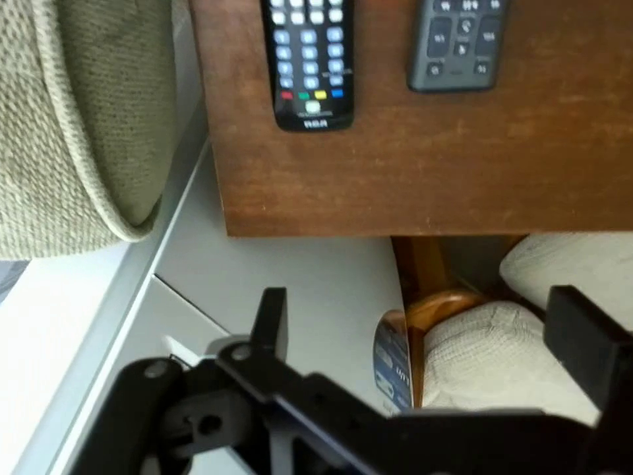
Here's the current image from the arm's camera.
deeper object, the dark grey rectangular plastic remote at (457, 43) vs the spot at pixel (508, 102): The spot at pixel (508, 102)
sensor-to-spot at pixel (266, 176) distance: 14in
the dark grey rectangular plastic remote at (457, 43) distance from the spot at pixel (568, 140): 5in
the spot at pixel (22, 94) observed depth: 7in
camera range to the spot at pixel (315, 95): 11in
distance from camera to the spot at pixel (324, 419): 3in
